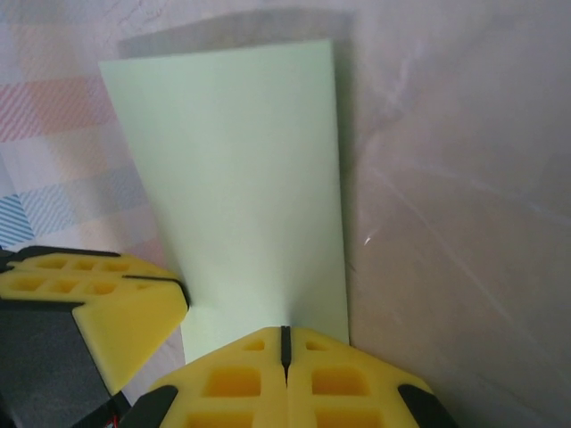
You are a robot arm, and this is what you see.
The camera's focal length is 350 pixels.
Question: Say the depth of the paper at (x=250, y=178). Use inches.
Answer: The paper at (x=250, y=178) appears at a camera distance of 3.2 inches.

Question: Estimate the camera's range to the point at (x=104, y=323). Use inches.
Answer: The range from the camera to the point at (x=104, y=323) is 4.5 inches.

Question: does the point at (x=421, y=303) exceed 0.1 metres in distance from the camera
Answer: no

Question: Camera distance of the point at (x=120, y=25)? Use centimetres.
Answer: The distance between the lens and the point at (x=120, y=25) is 10.9 centimetres.

